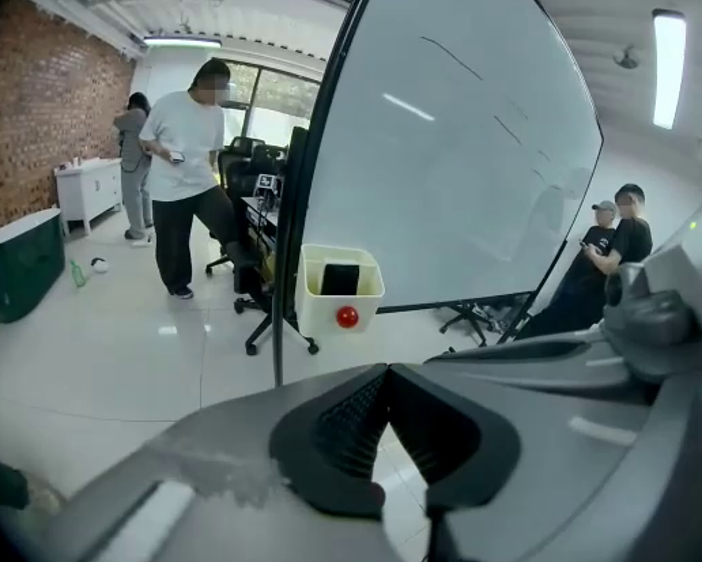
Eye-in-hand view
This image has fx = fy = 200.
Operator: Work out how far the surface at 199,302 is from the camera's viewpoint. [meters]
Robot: It's roughly 1.338 m from the lens.
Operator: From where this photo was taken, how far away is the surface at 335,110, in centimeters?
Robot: Roughly 21.9 cm.
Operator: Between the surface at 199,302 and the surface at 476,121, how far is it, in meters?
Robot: Estimated: 1.758 m.
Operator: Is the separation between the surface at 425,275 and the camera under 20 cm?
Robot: no
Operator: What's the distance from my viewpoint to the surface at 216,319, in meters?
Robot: It's 1.284 m away.
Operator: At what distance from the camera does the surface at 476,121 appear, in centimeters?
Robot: Roughly 26.3 cm from the viewpoint.
